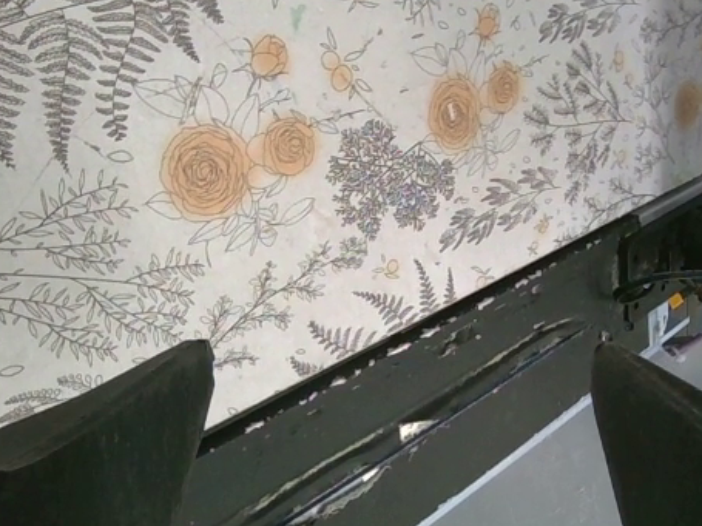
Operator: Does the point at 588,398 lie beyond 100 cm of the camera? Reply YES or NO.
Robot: NO
